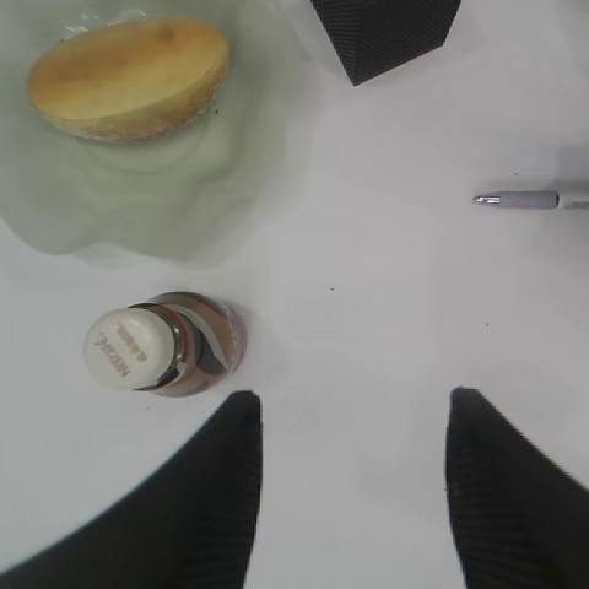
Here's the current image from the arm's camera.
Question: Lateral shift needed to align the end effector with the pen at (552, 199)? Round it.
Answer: 5in right

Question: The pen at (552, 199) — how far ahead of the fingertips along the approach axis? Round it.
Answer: 12in

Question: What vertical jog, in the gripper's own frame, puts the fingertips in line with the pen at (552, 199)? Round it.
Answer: 1in down

